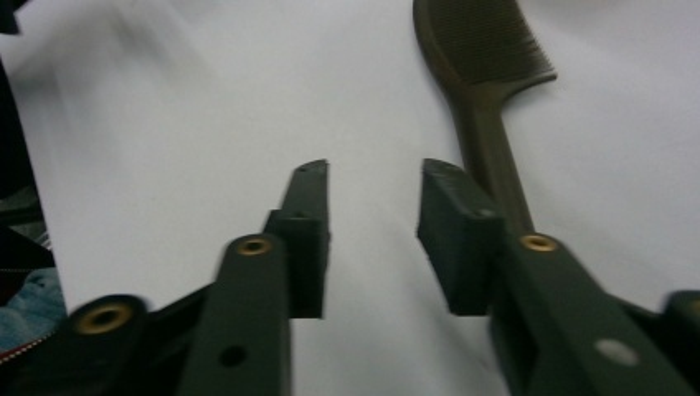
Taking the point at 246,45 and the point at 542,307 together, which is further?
the point at 246,45

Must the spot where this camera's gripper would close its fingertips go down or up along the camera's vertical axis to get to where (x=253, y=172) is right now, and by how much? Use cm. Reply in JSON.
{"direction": "up", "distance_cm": 2.0}

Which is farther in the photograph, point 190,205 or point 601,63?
point 190,205

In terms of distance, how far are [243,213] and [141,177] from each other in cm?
8.3

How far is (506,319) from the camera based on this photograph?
0.071m

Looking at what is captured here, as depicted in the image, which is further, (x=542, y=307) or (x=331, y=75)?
(x=331, y=75)

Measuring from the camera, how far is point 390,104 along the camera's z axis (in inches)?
7.08

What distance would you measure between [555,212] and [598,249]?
0.019m

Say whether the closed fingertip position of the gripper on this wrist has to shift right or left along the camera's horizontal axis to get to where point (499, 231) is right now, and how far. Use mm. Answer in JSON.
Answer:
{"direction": "right", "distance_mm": 23}

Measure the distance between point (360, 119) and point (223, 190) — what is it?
0.265 ft

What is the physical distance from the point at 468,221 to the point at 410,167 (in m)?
0.089

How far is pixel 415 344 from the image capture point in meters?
0.130

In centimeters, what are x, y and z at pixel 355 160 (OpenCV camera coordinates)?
(0.3, -1.8, 17.2)

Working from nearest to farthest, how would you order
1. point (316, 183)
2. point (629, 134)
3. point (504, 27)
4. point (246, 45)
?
point (316, 183) < point (629, 134) < point (504, 27) < point (246, 45)

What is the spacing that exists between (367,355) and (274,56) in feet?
0.590

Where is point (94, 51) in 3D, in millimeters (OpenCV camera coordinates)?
(-212, -121, 296)

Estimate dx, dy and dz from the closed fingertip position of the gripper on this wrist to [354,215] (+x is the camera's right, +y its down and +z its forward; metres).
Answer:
(-0.007, 0.001, 0.048)

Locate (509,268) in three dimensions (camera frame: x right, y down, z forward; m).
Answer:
(0.032, 0.014, 0.071)

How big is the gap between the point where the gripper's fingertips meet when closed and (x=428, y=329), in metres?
0.050

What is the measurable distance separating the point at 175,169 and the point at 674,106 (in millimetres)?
238

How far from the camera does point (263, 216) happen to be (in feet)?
0.572

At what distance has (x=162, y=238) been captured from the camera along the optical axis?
0.620ft

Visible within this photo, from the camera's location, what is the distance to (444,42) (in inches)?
7.01

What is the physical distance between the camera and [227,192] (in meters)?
0.188

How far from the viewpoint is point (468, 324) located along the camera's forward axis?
0.419ft

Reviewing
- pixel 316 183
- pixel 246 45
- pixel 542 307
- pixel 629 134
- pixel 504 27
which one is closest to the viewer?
pixel 542 307

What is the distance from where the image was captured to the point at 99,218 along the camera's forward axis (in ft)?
0.692
